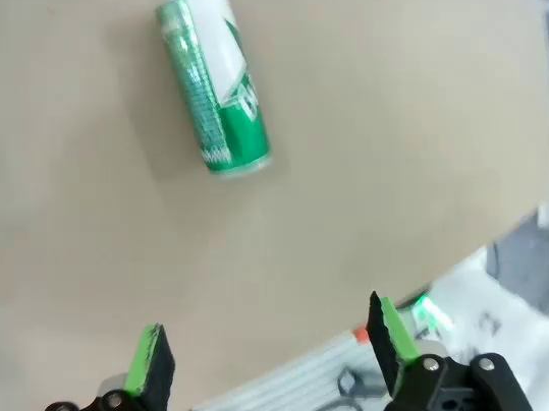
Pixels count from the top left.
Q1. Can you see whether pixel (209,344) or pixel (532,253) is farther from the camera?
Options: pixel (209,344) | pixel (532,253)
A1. pixel (532,253)

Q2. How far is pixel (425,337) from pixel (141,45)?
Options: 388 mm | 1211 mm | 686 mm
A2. 686 mm

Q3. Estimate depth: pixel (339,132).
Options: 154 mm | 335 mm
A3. 335 mm

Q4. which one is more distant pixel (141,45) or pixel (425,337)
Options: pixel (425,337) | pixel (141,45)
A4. pixel (425,337)

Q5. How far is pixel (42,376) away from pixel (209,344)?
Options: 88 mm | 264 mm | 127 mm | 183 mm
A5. 183 mm

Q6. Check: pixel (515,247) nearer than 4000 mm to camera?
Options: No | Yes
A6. Yes

